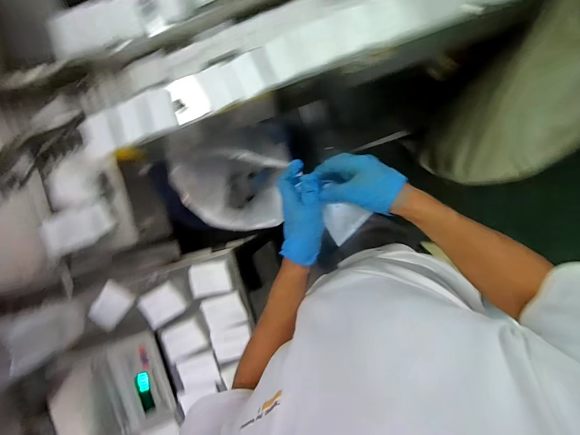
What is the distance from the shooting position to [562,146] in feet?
3.567

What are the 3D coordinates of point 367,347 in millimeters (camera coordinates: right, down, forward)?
(73, 123, 268)

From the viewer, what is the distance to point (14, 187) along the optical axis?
0.709 metres

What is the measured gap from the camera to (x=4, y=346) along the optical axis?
1.631ft

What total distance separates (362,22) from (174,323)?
752 millimetres

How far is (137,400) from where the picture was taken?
601 mm

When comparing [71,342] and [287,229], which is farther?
[71,342]

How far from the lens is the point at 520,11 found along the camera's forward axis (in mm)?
943

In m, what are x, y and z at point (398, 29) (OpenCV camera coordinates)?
(0.222, -0.385, 0.583)

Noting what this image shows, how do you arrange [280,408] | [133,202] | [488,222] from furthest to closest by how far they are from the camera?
[488,222] → [133,202] → [280,408]

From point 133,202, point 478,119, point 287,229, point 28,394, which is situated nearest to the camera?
point 287,229

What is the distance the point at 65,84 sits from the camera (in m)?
0.679

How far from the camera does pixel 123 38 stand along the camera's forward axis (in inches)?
25.19

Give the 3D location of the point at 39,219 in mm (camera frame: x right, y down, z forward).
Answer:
(-602, 4, 683)

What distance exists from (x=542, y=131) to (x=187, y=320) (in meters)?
1.351

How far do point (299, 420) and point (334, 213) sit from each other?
0.305m

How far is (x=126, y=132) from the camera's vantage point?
62.1cm

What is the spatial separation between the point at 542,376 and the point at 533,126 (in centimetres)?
118.7

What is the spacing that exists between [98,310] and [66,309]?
0.229 feet

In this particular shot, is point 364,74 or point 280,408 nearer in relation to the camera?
point 280,408

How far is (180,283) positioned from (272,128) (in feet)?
1.894

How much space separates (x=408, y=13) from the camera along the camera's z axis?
1.867 feet

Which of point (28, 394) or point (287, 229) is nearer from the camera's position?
point (287, 229)
